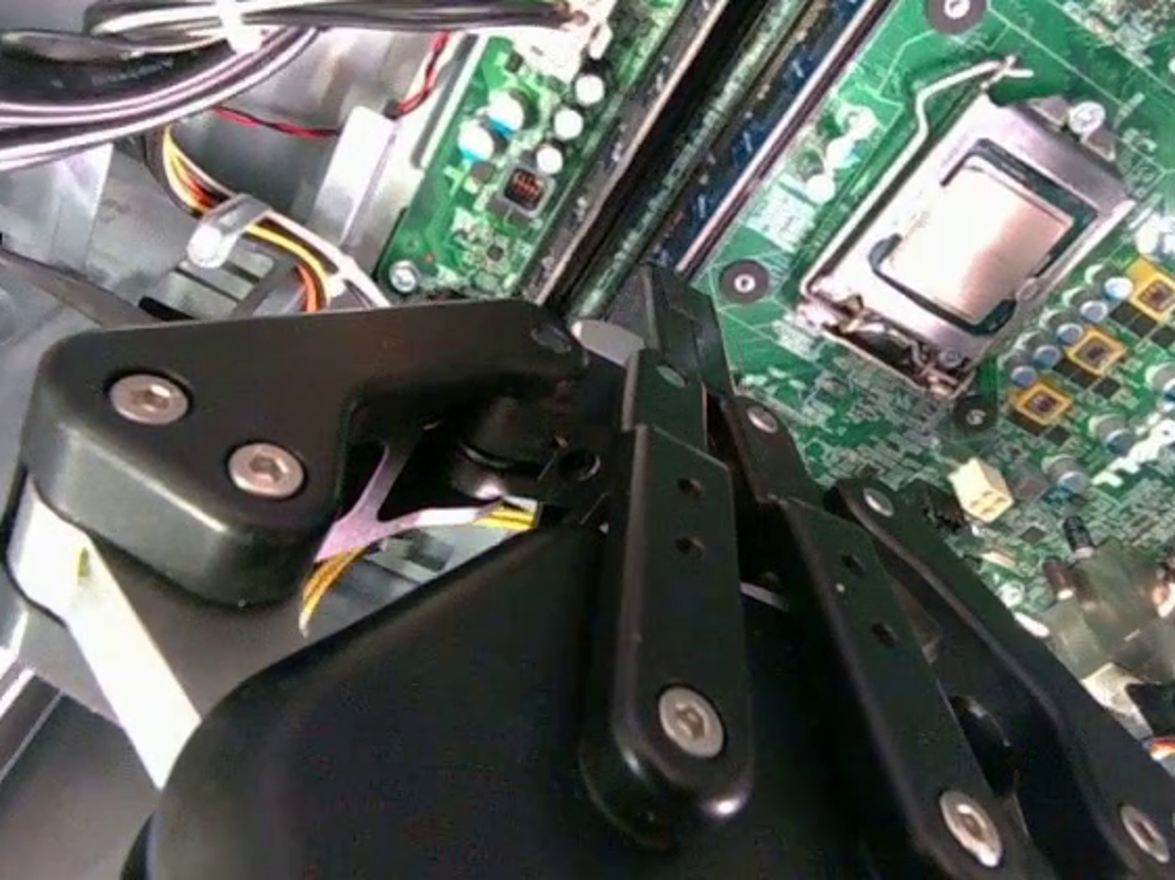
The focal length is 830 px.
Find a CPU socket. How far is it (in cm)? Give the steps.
Pixel: (964, 241)
Edge pixels: (858, 351), (1067, 129)
Span in the image = √((1067 − 858)² + (351 − 129)²) = 305 px
True span ≈ 6.8 cm
Distance from the camera = focal length × true span ÷ span in the image = 830 × 6.8 ÷ 305 = 18.5 cm
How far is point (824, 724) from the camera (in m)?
0.08
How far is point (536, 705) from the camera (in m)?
0.07
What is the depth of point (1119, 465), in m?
0.23
